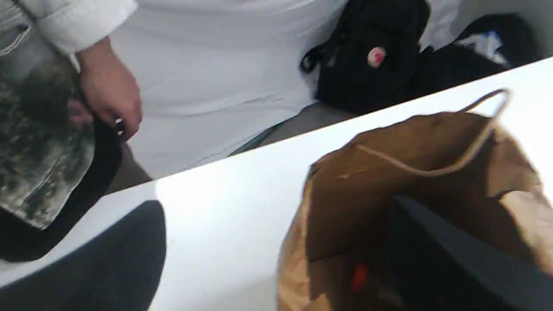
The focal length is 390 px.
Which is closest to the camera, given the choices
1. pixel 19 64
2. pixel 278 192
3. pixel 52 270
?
pixel 52 270

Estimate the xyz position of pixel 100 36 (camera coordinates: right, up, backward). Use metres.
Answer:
(-0.214, 0.120, -0.490)

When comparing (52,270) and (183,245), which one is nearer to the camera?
(52,270)

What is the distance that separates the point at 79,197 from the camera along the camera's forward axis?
54.7cm

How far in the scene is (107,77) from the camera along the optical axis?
542 millimetres

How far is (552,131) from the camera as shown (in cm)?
60.6

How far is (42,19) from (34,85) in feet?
0.265

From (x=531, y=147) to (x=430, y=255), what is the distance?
0.610 m

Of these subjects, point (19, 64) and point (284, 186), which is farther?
point (284, 186)

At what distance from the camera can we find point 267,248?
0.526 m

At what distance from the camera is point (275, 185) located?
1.881 ft

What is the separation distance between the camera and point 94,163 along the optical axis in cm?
56.5

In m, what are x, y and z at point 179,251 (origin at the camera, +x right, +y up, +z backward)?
(-0.125, -0.160, -0.527)

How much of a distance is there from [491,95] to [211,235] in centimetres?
49.1

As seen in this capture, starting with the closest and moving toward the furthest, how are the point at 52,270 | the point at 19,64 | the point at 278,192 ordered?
1. the point at 52,270
2. the point at 19,64
3. the point at 278,192

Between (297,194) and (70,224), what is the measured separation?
1.047ft

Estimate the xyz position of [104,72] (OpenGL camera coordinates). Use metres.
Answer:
(-0.230, 0.083, -0.538)

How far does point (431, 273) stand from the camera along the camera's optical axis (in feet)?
0.314

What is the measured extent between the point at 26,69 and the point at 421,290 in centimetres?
50.0

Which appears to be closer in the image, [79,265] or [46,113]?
[79,265]

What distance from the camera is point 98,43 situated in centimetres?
51.1

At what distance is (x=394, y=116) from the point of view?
2.067ft

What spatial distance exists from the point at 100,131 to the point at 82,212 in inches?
4.69
